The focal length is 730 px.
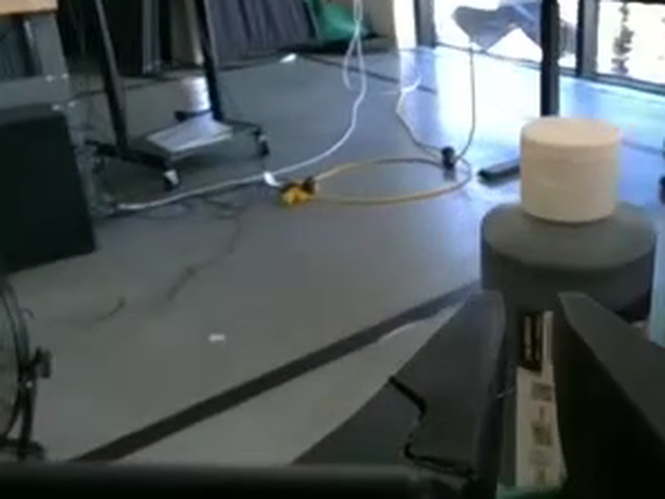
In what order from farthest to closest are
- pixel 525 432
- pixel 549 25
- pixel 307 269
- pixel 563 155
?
pixel 549 25
pixel 307 269
pixel 525 432
pixel 563 155

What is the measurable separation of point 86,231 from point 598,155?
259.1cm

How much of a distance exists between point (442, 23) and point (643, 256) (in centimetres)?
501.9

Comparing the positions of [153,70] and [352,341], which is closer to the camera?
[352,341]

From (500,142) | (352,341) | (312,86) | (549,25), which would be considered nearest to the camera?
(352,341)

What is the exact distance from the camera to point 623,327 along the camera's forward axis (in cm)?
8.7

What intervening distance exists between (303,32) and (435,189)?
288.9 cm

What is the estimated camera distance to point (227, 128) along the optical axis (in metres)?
3.297

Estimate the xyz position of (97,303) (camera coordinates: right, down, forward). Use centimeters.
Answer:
(-66.8, 15.1, 226.5)

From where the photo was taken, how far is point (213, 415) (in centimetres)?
172.6

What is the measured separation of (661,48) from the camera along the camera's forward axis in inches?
142.20

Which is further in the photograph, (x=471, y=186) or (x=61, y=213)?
(x=471, y=186)

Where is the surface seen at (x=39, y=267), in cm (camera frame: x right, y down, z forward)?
(-92.6, 5.1, 252.9)

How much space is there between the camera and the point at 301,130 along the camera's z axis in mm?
3667

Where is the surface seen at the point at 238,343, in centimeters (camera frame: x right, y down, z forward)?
(-23.5, 24.3, 198.8)

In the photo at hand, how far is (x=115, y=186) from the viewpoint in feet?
10.057

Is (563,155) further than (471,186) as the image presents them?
No

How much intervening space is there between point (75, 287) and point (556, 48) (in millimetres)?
1964

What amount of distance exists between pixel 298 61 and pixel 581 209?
5160 mm

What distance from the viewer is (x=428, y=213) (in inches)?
103.49

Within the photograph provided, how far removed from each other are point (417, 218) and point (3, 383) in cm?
149.2

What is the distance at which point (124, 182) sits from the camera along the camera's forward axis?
3.111 metres

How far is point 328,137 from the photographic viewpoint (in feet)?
11.566
